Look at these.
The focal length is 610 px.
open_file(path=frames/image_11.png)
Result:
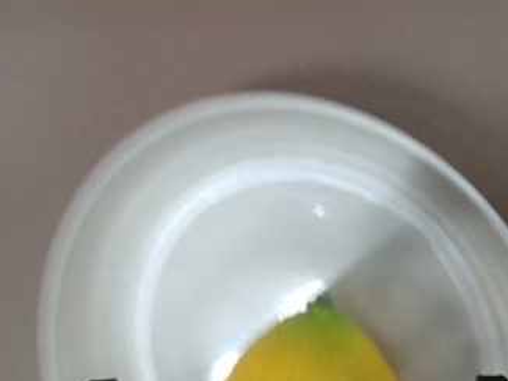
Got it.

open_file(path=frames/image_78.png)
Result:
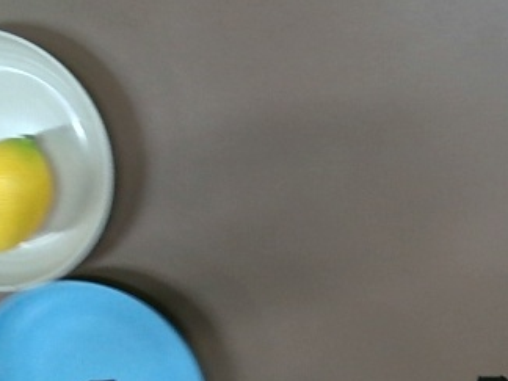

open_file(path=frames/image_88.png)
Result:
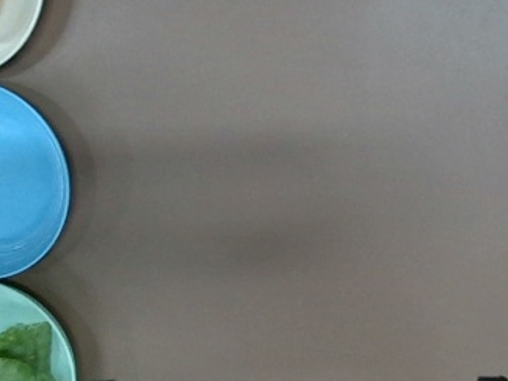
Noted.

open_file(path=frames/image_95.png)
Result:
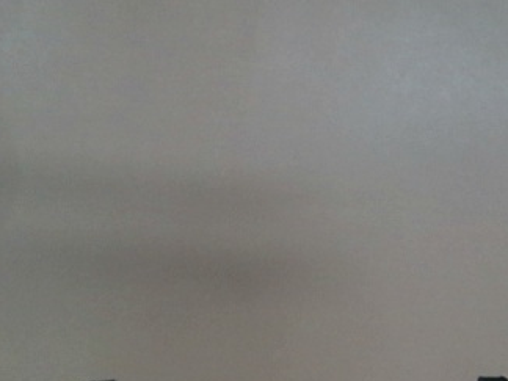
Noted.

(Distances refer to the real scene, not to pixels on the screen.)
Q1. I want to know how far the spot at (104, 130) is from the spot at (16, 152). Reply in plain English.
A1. The distance is about 9.4 cm.

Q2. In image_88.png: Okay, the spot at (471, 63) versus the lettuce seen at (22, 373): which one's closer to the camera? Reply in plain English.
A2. The spot at (471, 63) is the nearer one.

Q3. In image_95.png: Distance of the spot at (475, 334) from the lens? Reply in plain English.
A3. Approximately 61.4 cm.

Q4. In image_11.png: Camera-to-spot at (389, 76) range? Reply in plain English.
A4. That's 19.7 cm.

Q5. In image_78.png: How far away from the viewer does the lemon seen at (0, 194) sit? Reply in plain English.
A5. It's about 44.6 cm away.

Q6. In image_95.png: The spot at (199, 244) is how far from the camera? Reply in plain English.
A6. 64.1 cm from the camera.

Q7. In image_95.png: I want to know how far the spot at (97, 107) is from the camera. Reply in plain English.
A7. 63.8 cm.

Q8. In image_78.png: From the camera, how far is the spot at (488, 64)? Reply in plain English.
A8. Approximately 39.5 cm.

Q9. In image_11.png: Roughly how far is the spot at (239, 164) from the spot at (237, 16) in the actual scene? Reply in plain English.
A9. Best guess: 5.5 cm.

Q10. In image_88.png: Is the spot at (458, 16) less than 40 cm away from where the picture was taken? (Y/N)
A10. N

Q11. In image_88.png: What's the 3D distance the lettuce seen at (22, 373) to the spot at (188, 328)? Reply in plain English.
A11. Around 16.3 cm, point to point.

